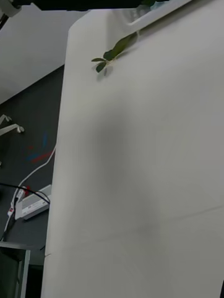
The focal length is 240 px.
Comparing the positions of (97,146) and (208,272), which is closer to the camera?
(208,272)

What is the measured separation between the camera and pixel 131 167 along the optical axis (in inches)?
15.98

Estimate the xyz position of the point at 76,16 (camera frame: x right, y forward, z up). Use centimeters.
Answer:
(-32.7, 225.8, 119.4)

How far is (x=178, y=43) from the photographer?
0.536 metres

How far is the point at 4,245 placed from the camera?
615mm

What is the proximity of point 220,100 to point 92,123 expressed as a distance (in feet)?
0.847

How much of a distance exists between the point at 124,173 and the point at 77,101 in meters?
0.284

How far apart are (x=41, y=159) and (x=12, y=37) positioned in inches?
50.44

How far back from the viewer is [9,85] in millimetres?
2775

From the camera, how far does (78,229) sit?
0.387m

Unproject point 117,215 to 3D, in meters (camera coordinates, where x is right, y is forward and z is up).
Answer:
(0.008, 0.366, -0.102)

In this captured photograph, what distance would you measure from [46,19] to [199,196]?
7.883ft

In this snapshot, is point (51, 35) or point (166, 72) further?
point (51, 35)

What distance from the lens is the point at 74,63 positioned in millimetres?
755

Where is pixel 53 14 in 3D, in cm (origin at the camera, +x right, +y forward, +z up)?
(-52.1, 222.7, 119.7)

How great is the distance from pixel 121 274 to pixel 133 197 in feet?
0.360

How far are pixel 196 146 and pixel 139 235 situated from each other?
0.155m

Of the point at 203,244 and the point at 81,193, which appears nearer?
the point at 203,244

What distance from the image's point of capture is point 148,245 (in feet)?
1.029

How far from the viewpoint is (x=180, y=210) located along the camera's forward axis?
1.047 feet

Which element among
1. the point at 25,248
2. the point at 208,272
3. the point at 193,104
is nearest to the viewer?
the point at 208,272

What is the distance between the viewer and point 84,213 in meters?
0.401

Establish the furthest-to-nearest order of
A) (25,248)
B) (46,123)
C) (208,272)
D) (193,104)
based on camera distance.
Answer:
(46,123), (25,248), (193,104), (208,272)
